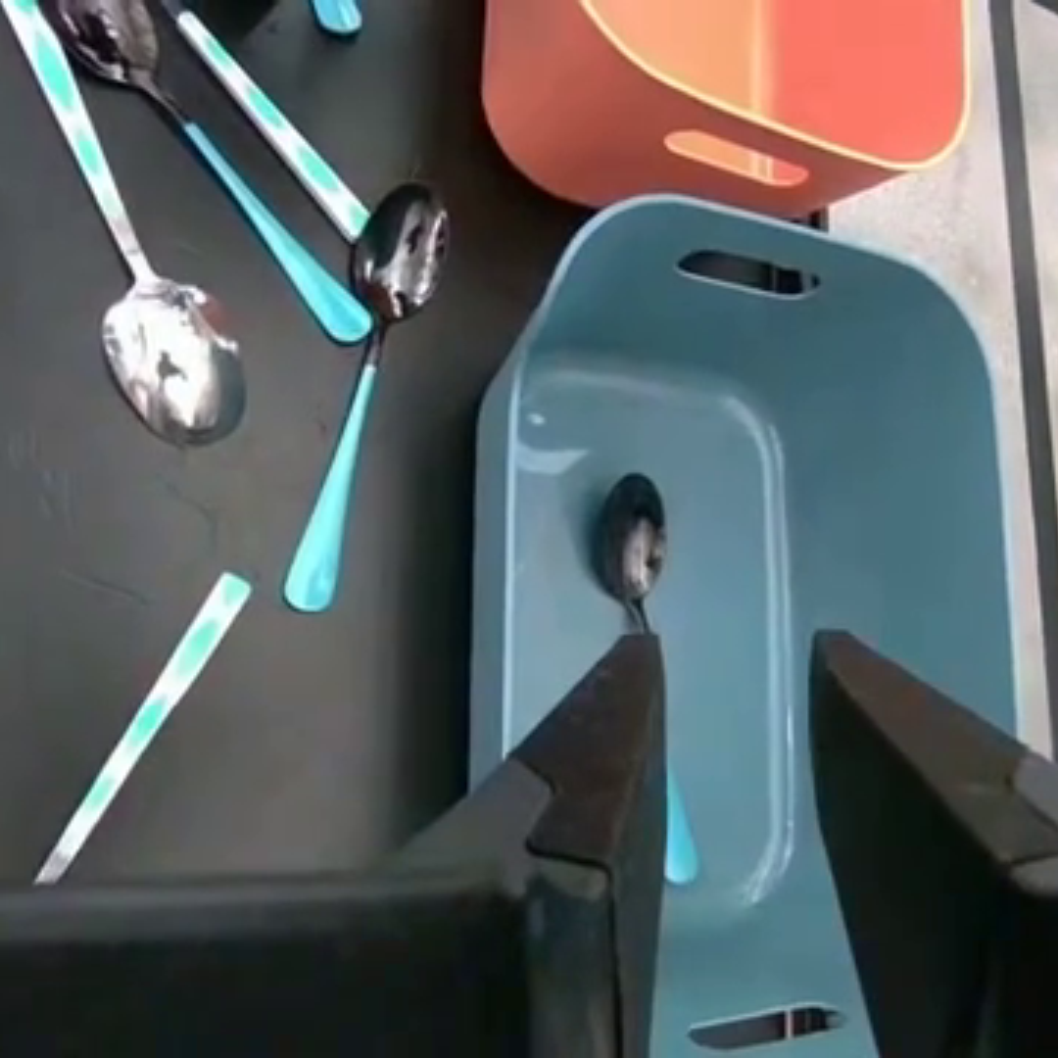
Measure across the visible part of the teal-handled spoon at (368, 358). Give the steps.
True size ≈ 16.8 cm
Opposite edges: (297, 609), (418, 185)
Size in pixels = sqrt((418 - 297)^2 + (609 - 185)^2) = 441 px
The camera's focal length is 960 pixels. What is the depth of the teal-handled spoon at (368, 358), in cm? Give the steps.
Depth = focal length * true size / size in pixels = 960 * 16.8 / 441 = 36.6 cm
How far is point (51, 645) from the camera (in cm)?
30.7
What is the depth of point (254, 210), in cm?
36.1
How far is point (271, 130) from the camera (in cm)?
36.5
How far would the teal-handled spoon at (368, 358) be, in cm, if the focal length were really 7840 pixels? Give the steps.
Depth = focal length * true size / size in pixels = 7840 * 16.8 / 441 = 298.7 cm
